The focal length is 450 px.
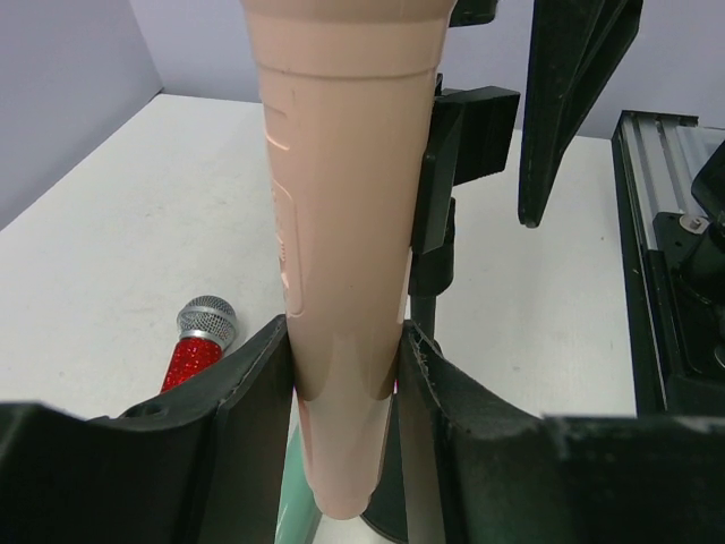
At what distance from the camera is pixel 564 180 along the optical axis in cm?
53.3

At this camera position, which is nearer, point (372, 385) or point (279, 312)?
point (372, 385)

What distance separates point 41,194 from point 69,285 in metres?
0.210

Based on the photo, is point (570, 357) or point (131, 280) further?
point (131, 280)

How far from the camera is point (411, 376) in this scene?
0.330ft

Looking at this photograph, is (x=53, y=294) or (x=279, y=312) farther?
(x=53, y=294)

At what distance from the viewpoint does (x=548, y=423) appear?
0.118 feet

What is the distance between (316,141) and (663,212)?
52.0cm

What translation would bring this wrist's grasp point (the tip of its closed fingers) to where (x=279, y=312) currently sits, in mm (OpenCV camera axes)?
(-73, 17, 281)

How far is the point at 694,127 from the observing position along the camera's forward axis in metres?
0.586

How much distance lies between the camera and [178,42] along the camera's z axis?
710 millimetres

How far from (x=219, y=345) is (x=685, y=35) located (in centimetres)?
63.4

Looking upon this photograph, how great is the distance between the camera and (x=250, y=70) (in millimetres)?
713

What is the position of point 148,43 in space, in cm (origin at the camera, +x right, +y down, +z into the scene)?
(-34.6, -38.3, 72.3)

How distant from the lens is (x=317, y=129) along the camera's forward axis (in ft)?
0.273

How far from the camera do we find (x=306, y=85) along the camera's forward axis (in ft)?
0.259

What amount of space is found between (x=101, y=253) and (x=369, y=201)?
0.502 metres

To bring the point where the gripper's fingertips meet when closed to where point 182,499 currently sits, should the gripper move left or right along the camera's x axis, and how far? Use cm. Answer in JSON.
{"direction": "left", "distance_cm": 1.9}

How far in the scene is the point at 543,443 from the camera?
3.7 cm

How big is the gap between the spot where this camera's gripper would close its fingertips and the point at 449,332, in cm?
27.0

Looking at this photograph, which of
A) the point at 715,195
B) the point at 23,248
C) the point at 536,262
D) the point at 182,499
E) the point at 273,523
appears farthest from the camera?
the point at 23,248

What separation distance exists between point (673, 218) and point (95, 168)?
2.362 feet

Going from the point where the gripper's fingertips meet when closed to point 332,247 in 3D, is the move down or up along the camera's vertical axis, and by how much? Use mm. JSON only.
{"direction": "up", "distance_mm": 24}

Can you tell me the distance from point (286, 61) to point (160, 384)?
14.66 inches

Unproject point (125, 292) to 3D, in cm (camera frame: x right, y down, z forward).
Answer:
(-24.3, 1.6, 45.8)

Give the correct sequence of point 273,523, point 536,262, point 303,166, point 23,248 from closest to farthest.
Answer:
1. point 303,166
2. point 273,523
3. point 536,262
4. point 23,248

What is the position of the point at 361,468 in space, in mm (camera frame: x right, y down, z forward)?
(1, 65, 151)
